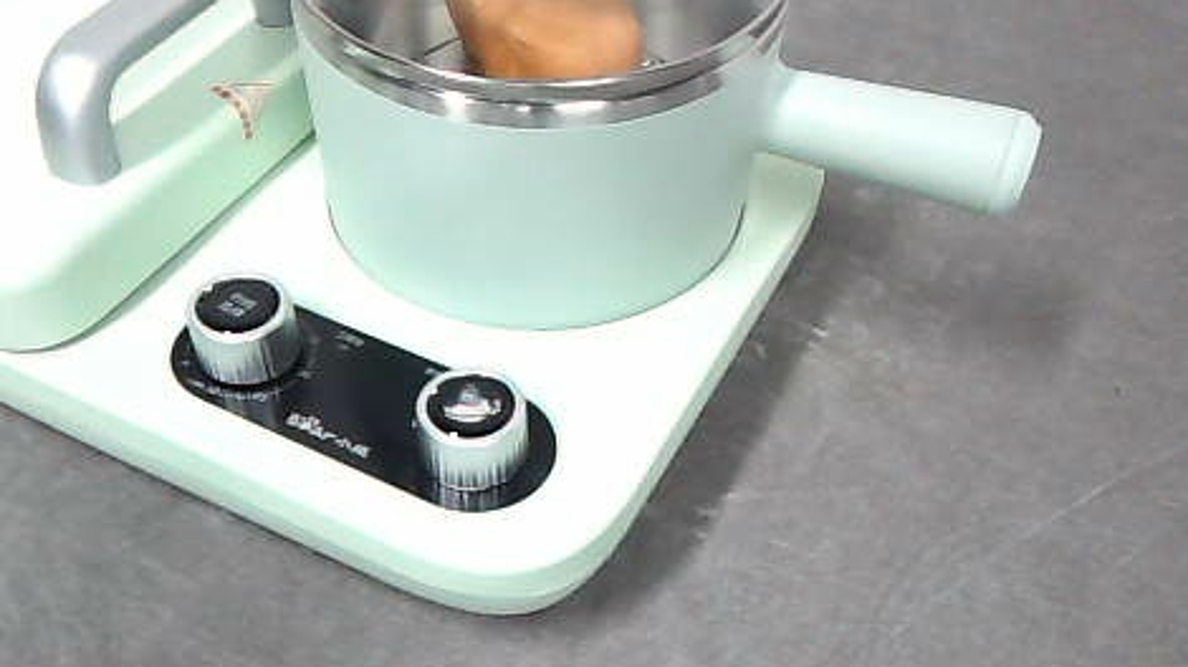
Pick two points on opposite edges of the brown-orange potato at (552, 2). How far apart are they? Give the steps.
Real size ≈ 6.0 cm
Edges: (448, 2), (628, 2)
Apparent size = 628 - 448 = 180 px
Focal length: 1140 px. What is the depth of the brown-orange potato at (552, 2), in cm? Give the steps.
Distance = focal length * real size / apparent size = 1140 * 6.0 / 180 = 38.0 cm
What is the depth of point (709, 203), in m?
0.37
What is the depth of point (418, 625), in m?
0.37
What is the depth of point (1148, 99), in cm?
55.5
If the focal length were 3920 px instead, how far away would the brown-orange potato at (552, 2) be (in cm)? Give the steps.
Distance = focal length * real size / apparent size = 3920 * 6.0 / 180 = 130.7 cm
